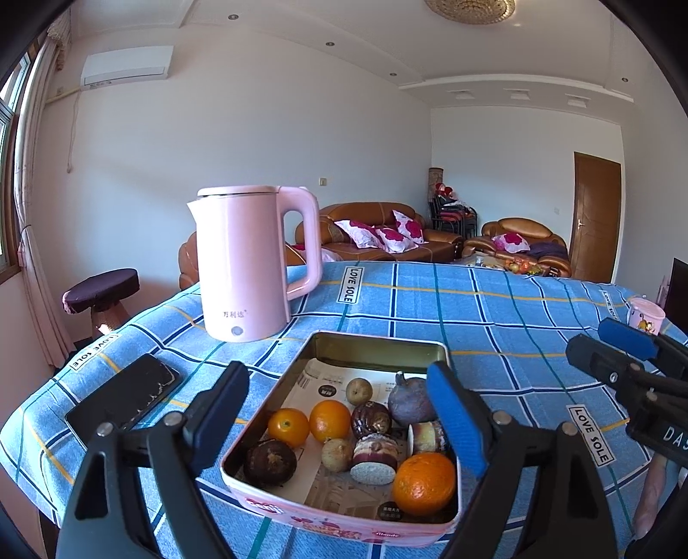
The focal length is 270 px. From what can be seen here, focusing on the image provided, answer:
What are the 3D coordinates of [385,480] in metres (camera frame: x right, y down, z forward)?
(0.036, 0.136, 0.154)

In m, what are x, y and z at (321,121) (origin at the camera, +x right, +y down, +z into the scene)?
(-0.167, -1.911, 2.469)

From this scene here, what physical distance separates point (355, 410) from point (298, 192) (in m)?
0.286

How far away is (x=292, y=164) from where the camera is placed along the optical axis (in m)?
2.400

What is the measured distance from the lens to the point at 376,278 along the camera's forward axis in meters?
0.481

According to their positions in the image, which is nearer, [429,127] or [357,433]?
[357,433]

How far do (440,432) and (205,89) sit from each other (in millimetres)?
2641

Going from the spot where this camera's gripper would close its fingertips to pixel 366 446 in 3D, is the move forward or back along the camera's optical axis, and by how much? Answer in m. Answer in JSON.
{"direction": "forward", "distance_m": 0.034}

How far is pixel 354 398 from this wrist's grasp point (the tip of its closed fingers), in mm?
122

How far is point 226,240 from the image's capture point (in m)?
0.317

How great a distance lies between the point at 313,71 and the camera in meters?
2.170

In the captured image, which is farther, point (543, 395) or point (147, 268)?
point (147, 268)

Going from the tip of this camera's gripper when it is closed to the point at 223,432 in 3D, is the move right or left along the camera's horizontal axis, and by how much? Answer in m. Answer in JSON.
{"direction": "left", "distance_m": 0.041}

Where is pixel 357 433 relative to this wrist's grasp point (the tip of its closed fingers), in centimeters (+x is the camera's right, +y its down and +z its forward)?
(1.7, 7.6, 5.7)

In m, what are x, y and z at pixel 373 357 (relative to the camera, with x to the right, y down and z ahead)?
(0.042, 0.072, 0.292)

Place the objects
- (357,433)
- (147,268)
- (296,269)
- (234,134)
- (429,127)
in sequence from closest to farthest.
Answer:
1. (357,433)
2. (296,269)
3. (147,268)
4. (234,134)
5. (429,127)

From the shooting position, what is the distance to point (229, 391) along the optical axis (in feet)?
0.297

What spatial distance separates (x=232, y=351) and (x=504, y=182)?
176.90 inches

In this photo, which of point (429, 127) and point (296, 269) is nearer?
point (296, 269)

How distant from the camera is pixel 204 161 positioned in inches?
71.38

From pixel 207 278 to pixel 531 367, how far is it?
45.8cm

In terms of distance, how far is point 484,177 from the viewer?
11.522ft

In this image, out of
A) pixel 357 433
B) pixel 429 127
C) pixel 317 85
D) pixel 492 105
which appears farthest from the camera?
pixel 429 127

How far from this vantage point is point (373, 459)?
152mm

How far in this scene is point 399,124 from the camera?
3311 millimetres

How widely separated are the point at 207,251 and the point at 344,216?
2497mm

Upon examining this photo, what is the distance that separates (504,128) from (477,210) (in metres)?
1.562
